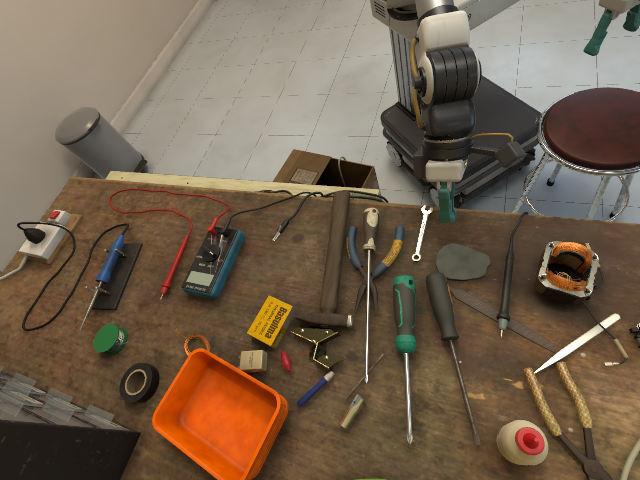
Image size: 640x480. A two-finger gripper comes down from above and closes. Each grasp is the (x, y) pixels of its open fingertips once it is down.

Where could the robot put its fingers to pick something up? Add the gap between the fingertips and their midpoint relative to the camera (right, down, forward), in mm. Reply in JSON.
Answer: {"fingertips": [[442, 353], [463, 351]], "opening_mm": 29, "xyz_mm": [183, 155, 504]}

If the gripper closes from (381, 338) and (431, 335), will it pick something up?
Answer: Yes

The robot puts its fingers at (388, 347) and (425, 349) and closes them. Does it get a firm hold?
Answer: Yes

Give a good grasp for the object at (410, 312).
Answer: [[386, 332], [426, 337]]

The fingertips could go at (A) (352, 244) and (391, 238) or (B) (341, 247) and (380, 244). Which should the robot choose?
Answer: A

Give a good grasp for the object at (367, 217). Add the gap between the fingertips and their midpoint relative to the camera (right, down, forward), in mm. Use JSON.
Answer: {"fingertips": [[359, 234], [385, 232]], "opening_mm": 45, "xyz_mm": [91, -11, 634]}

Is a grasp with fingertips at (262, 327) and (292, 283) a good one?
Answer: No

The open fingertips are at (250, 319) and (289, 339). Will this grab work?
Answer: Yes

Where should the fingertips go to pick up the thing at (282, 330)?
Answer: [[259, 346], [287, 301]]

